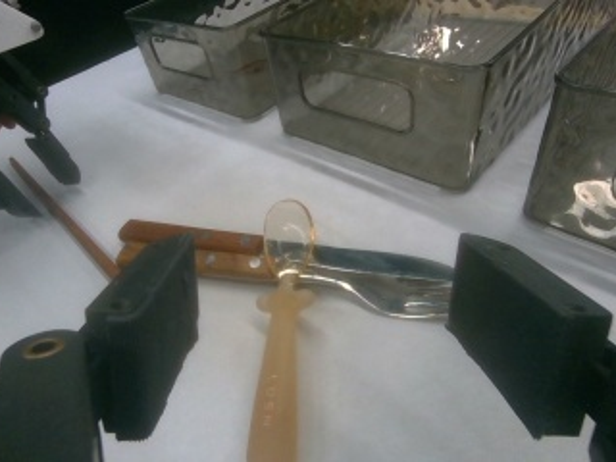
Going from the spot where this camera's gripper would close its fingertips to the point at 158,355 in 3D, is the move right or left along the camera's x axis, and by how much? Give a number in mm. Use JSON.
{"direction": "left", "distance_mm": 30}

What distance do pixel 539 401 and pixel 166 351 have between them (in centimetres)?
6.8

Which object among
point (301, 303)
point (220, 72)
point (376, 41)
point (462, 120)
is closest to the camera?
point (301, 303)

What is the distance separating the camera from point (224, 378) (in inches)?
7.29

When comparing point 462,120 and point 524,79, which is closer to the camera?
point 462,120

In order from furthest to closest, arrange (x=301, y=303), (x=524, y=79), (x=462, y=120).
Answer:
(x=524, y=79)
(x=462, y=120)
(x=301, y=303)

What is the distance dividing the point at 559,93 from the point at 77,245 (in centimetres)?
27.7

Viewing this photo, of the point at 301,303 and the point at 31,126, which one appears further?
the point at 31,126

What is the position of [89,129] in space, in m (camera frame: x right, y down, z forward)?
(-0.206, -0.095, 0.382)

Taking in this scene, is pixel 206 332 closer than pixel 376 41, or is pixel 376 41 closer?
pixel 206 332

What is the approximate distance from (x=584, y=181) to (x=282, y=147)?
0.630 ft

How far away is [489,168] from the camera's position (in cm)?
26.2

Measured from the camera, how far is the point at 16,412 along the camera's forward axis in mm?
51

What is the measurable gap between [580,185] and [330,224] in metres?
0.123

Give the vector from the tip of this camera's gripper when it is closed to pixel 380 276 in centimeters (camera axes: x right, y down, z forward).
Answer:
(3.1, 1.5, 9.0)

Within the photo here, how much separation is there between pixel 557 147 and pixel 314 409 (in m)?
0.156

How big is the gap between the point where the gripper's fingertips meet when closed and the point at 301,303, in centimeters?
8.2

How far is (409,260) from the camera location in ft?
0.676

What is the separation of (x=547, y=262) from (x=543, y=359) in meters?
0.154

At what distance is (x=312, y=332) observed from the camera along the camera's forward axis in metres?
0.197

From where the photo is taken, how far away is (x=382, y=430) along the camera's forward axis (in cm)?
16.2

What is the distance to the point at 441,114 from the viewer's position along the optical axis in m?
0.220

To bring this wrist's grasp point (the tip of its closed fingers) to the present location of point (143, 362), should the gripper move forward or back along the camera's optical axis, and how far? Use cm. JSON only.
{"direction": "back", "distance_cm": 4.5}

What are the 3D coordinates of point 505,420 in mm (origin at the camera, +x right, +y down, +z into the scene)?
(73, 71, 159)

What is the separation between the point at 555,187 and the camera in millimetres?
204

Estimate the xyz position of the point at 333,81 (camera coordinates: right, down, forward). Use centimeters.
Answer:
(1.6, -9.1, 25.7)

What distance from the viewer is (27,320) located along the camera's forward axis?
8.82 inches
